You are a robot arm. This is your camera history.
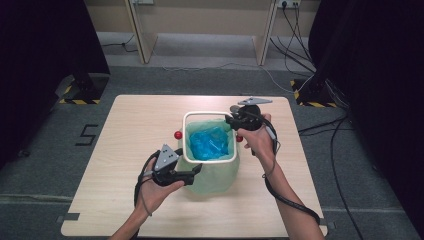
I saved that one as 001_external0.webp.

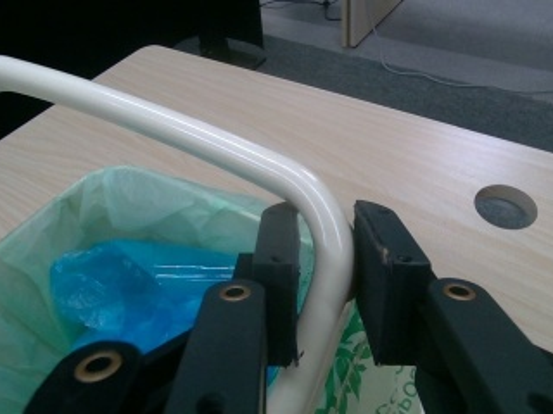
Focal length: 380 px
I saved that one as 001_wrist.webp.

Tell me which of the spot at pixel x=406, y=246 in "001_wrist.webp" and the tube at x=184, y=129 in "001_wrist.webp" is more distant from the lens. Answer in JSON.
{"result": "tube at x=184, y=129 in \"001_wrist.webp\""}
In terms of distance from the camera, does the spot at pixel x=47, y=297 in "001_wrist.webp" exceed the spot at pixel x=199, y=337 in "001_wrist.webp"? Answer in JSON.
{"result": true}
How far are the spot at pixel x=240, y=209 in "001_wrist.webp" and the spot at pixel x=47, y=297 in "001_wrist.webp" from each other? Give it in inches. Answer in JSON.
{"result_in": 4.4}
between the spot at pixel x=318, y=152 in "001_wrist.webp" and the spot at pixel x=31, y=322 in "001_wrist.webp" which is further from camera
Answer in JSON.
{"result": "spot at pixel x=318, y=152 in \"001_wrist.webp\""}
